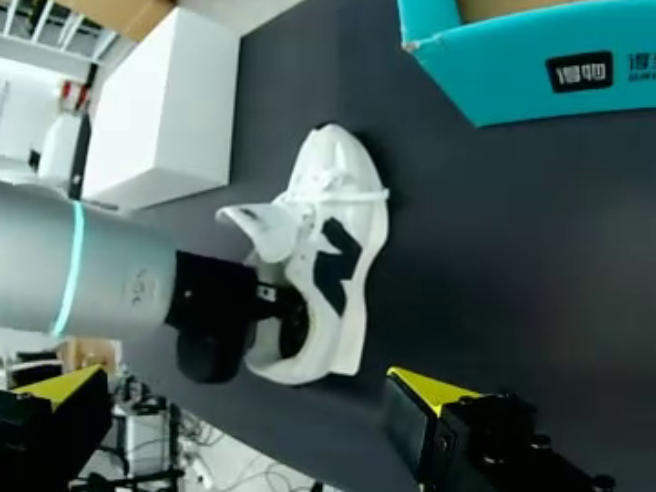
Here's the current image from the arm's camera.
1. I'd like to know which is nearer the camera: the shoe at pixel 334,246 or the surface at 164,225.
The nearer one is the shoe at pixel 334,246.
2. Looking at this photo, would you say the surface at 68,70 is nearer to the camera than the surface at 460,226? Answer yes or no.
no
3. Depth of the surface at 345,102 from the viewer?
Maybe 0.476 metres.
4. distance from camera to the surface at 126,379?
Approximately 2.075 metres.
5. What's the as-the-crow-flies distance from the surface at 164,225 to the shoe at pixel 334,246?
Just about 0.484 metres.
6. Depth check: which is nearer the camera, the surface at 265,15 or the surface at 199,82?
It's the surface at 199,82.
